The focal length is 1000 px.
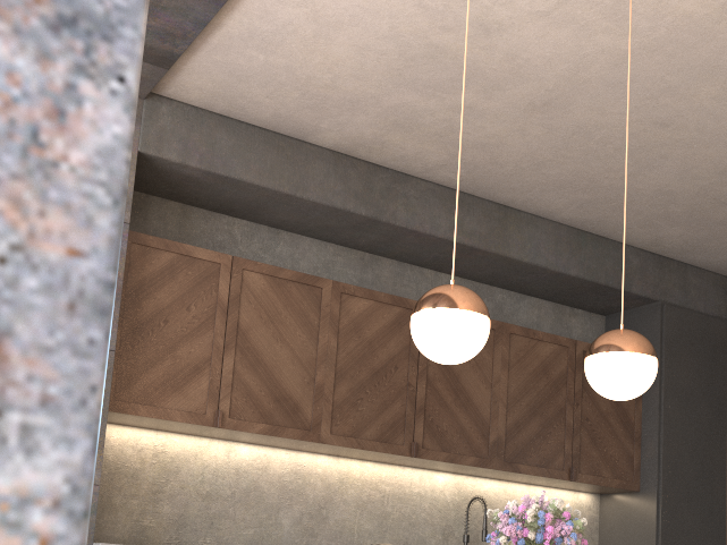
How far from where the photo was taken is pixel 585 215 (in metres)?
5.90

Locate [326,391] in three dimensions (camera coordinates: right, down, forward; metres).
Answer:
(-0.19, 0.61, 5.11)

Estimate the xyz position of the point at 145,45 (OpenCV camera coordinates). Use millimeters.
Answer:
(-908, -932, 4369)

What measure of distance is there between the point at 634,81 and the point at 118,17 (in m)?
4.48

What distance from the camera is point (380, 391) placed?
5.29m

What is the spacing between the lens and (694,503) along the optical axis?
6078 millimetres

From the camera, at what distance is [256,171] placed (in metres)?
5.05

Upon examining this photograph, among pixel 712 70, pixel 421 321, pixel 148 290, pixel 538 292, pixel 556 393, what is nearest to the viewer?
pixel 421 321

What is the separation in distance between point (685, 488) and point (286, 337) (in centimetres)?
277

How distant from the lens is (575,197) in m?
5.67

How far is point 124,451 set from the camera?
4849 mm

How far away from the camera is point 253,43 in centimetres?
439

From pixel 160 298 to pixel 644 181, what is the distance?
2593 mm

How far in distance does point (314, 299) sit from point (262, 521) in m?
1.19

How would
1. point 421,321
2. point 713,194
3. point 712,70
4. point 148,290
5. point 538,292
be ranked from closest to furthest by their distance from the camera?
point 421,321 < point 712,70 < point 148,290 < point 713,194 < point 538,292

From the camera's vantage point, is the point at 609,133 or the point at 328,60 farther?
the point at 609,133

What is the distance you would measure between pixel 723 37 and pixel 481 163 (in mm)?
1521

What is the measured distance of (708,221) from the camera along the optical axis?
585cm

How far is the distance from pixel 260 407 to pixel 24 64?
189 inches

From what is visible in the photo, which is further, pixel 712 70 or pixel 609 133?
pixel 609 133

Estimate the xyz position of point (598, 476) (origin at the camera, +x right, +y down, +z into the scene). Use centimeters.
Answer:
(142, 122, 593)

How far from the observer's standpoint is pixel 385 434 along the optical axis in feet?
17.2
